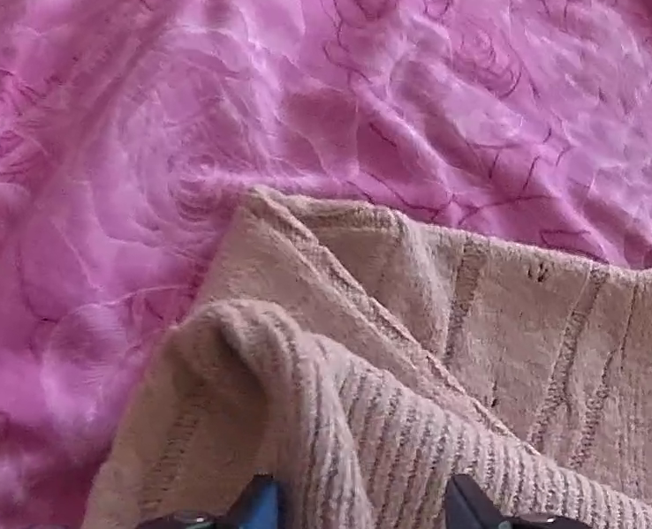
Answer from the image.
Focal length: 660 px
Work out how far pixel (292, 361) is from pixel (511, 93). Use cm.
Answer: 19.3 centimetres
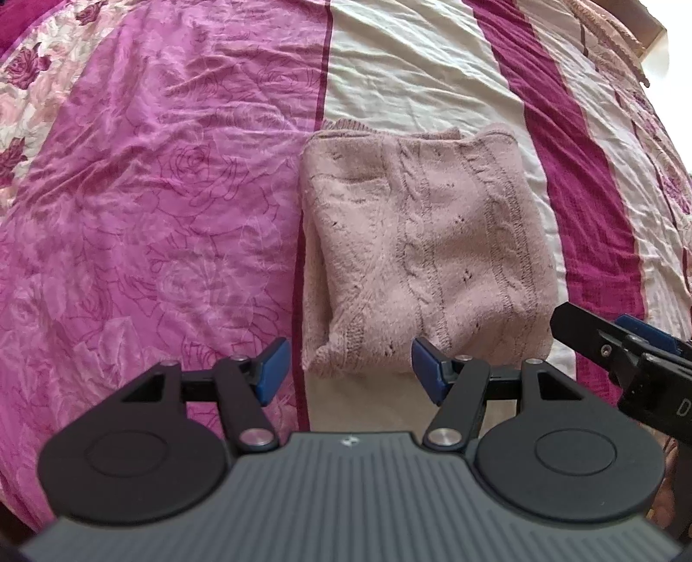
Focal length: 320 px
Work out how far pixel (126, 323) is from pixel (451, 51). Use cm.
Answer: 58.0 centimetres
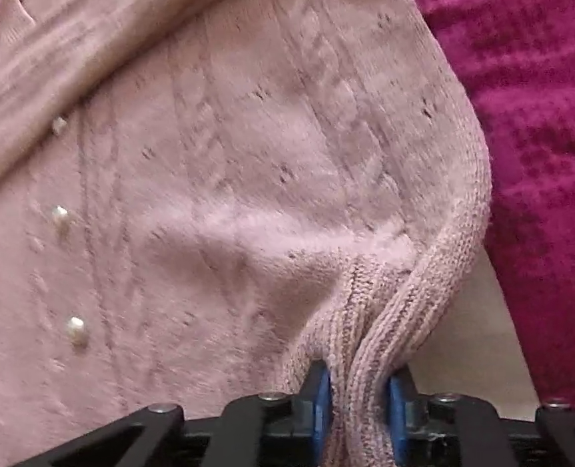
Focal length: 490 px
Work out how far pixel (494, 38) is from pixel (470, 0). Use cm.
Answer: 2.5 centimetres
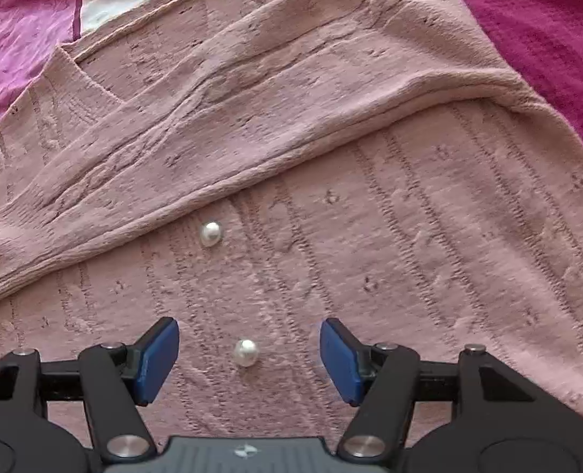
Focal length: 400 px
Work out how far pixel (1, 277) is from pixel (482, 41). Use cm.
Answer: 37.8 centimetres
